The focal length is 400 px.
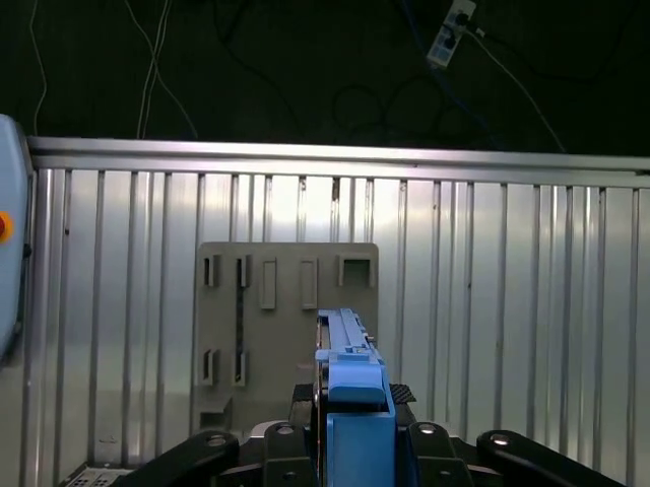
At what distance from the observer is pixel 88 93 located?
4.373ft

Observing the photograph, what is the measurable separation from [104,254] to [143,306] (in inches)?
3.09

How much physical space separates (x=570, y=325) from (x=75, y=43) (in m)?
1.62

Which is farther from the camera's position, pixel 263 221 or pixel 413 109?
pixel 413 109

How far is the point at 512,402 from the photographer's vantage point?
474 mm

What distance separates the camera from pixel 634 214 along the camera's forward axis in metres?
0.48

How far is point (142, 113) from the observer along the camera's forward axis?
4.360ft

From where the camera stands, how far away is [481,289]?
0.48 m

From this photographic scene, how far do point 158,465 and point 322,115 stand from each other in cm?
132.6

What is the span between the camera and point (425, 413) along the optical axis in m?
0.47

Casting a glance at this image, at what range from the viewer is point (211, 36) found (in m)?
1.33

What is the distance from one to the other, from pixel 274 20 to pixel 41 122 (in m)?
0.85

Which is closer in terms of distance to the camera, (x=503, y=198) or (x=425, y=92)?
(x=503, y=198)

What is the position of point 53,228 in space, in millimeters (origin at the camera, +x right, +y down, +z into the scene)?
(-320, -23, 475)

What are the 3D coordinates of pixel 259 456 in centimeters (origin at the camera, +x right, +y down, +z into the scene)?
(-1.7, 5.6, 10.8)

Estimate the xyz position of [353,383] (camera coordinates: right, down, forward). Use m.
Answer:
(0.010, 0.043, 0.127)

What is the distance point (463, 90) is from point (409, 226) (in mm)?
1050

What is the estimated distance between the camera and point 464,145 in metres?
1.33

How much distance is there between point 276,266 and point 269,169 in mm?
115

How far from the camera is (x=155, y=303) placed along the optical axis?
475 mm
